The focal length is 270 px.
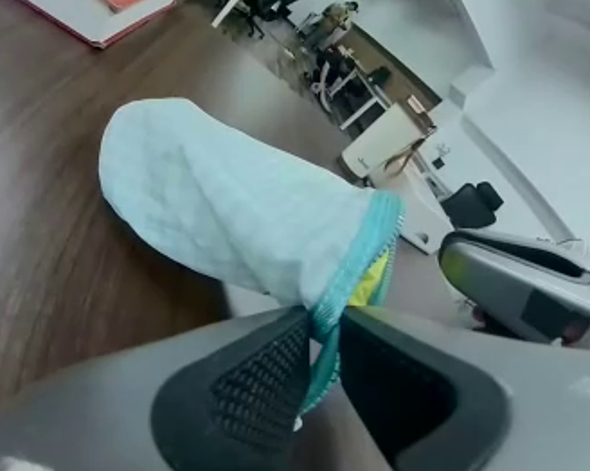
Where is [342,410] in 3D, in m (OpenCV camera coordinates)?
(0.035, 0.145, 0.208)

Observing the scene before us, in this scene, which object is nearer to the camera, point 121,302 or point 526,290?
point 526,290

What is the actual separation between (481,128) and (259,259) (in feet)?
11.482

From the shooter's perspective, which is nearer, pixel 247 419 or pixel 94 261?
pixel 247 419

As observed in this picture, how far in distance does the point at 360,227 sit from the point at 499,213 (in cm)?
299.3

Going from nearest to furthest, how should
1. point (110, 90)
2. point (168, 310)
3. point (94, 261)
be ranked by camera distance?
point (94, 261)
point (168, 310)
point (110, 90)

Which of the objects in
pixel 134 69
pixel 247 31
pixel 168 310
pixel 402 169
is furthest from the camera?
pixel 247 31

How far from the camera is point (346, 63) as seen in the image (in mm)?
3635

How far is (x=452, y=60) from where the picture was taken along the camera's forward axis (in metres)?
2.995

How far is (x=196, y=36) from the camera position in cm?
36.3

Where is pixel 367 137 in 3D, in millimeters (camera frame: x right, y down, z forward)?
(137, -184, 472)

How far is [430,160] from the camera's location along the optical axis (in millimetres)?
2973

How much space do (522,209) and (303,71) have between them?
374.1cm

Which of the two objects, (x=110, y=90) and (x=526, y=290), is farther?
(x=110, y=90)

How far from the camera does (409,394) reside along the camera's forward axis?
0.076 metres

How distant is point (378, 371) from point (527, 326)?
0.088 metres

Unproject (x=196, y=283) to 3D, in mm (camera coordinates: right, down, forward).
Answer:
(-66, 33, 184)

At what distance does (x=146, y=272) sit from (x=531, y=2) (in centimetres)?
408.0

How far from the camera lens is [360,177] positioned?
51.8 cm

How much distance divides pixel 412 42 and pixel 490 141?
260.6 centimetres

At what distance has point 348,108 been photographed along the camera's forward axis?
4.059m

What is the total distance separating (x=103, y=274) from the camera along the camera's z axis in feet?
0.468

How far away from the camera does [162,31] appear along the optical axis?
0.980ft
